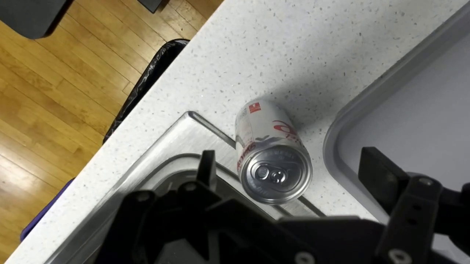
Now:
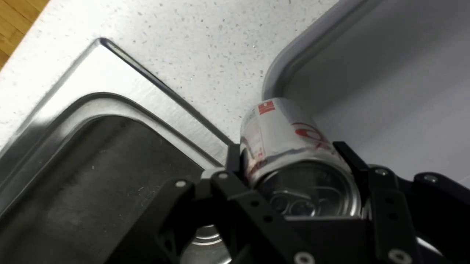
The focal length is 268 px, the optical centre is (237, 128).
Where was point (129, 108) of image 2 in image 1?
hidden
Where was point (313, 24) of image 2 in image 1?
[363, 92]
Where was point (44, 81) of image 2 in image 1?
[140, 147]
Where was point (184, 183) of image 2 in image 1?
on the gripper
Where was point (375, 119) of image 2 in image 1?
[420, 165]
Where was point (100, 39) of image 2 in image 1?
[188, 112]
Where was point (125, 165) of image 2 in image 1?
hidden
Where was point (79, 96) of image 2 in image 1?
[166, 157]
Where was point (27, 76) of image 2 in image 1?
[127, 143]
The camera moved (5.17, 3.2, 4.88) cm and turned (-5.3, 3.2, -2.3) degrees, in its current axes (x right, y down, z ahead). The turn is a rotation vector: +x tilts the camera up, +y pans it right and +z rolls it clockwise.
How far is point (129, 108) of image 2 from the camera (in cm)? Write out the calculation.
In image 1: hidden, so can't triangulate
Depth by eye: about 26.6 cm
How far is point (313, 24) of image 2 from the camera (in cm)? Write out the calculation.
In image 1: (363, 92)
Lens distortion: small
Corrected for the turn = (363, 92) rotated by (5.3, -3.2, 2.3) degrees = (349, 72)
Disparity in y = 72 - 24 = 48 px
Pixels from centre = 72 - 128 = -56 px
Depth = (focal length * move down - pixels from centre * move ahead) / disparity = (268 * 3.2 - (-56) * 4.88) / 48 = (857.6 - (-273.28)) / 48 = 1130.88 / 48 = 23.6 cm
